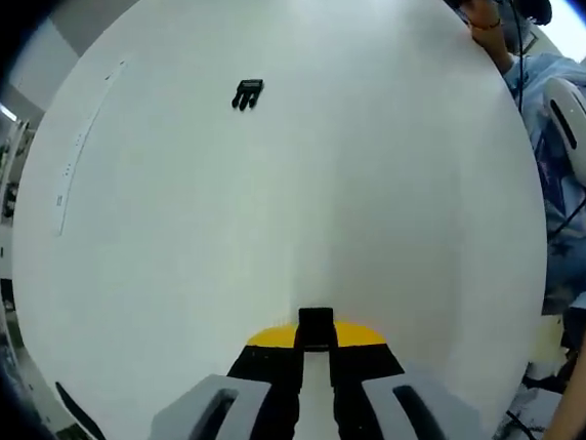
What depth would a depth sensor at the camera report for pixel (486, 224)? Tell me briefly.
Estimated at 12.5 cm.
please estimate depth for pixel (324, 260)
Answer in a sentence.
It's about 13.0 cm away.
Guess how far pixel (404, 171) is from the lens. Tell me briefly.
Somewhere near 13.7 cm.
Work out how far pixel (384, 110) is from the camera's viewpoint. Answer in a sentence.
It's 14.8 cm away.
what is distance between pixel (324, 260) and pixel (130, 178)
Tell me briefly.
Estimated: 17.7 cm.
Pixel (394, 150) is how far from the camera? Tell me briefly.
Maybe 14.1 cm.
